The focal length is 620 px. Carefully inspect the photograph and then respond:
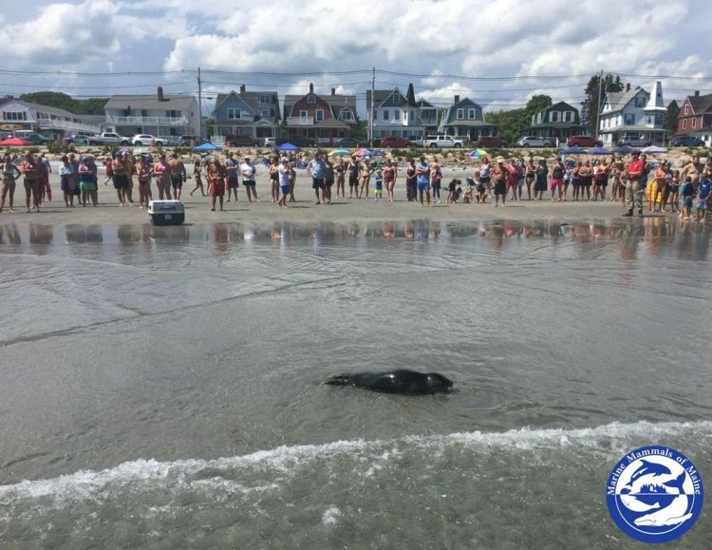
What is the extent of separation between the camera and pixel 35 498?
386 centimetres

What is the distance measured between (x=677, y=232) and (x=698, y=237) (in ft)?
3.43

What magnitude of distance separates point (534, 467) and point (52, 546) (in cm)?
296

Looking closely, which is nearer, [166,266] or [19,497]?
[19,497]

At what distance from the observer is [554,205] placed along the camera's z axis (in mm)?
22438

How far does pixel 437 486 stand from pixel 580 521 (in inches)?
33.9

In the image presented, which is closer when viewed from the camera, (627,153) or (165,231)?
(165,231)

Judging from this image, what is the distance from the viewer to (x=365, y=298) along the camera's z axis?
28.1 ft

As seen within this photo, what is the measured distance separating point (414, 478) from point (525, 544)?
84 centimetres

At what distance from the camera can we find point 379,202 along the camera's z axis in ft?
75.3

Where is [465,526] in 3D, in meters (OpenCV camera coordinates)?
(0.63, 1.44, 3.57)

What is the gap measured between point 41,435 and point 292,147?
53.9 meters

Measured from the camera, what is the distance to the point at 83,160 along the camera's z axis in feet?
70.1

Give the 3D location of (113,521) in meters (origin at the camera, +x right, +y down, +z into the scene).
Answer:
(-1.41, 1.43, 3.62)

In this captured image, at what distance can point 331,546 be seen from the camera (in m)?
3.42

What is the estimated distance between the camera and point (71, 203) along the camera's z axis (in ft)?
68.3

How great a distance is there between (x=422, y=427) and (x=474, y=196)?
22.4m

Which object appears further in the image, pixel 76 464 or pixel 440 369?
pixel 440 369

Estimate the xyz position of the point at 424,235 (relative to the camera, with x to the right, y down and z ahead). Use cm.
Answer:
(165, -95, 1490)

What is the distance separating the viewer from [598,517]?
3654mm

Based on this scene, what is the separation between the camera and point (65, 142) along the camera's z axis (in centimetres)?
6438

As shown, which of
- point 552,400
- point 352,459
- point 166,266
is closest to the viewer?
point 352,459

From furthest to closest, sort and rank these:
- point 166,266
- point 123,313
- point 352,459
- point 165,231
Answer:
1. point 165,231
2. point 166,266
3. point 123,313
4. point 352,459
